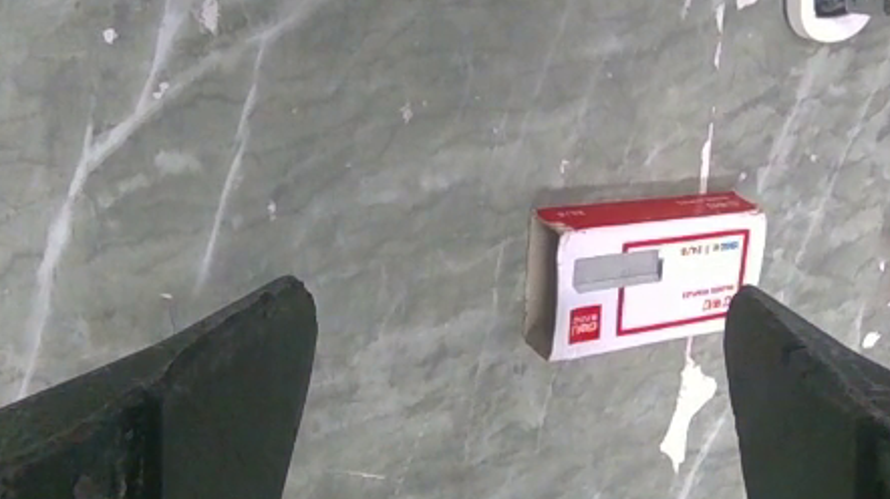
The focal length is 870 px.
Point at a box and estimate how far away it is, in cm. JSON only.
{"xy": [639, 272], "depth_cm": 23.6}
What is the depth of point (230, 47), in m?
0.186
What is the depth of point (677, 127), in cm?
24.9
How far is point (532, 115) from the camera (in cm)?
22.5
